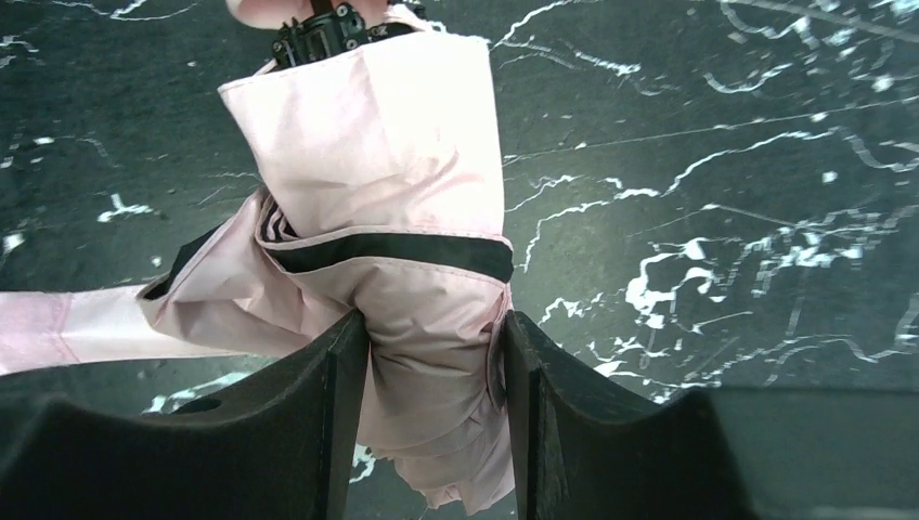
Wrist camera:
Give the along-axis distance from the fingertip plane to the pink cloth near 369,125.
about 1.9 centimetres

Could you work out how far sideways the hand needs to shift to line up with the pink cloth near 369,125?
left by 1.5 centimetres

